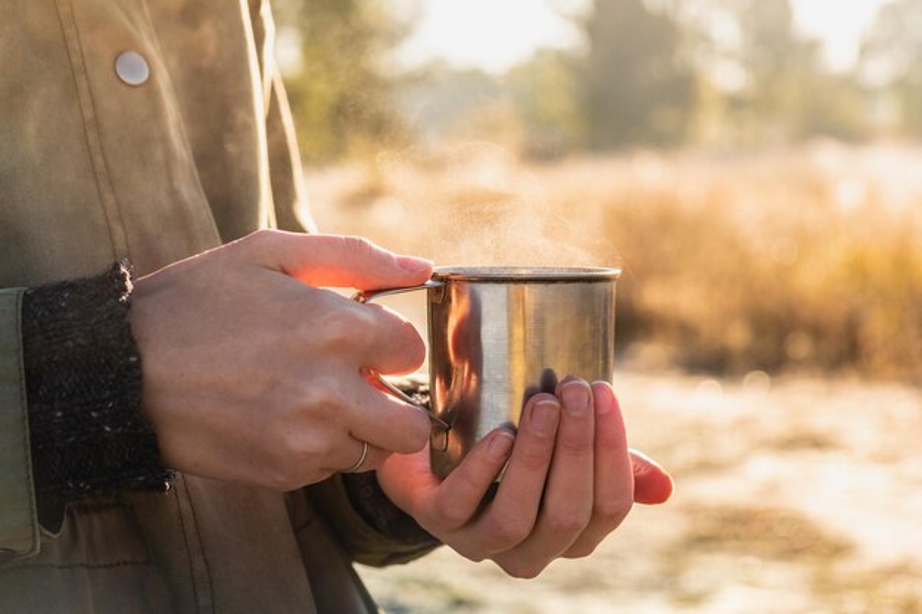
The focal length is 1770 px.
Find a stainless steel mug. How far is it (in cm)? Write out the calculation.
Position in the image: (508, 343)
Edge pixels: (411, 402), (617, 270)
Size in the image = √((617 − 411)² + (402 − 270)²) = 245 px
Real size ≈ 10.0 cm
Depth = focal length × real size / size in the image = 1770 × 10.0 / 245 = 72.2 cm
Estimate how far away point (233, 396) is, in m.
0.65
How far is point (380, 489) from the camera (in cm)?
83.7
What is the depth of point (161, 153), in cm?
75.1
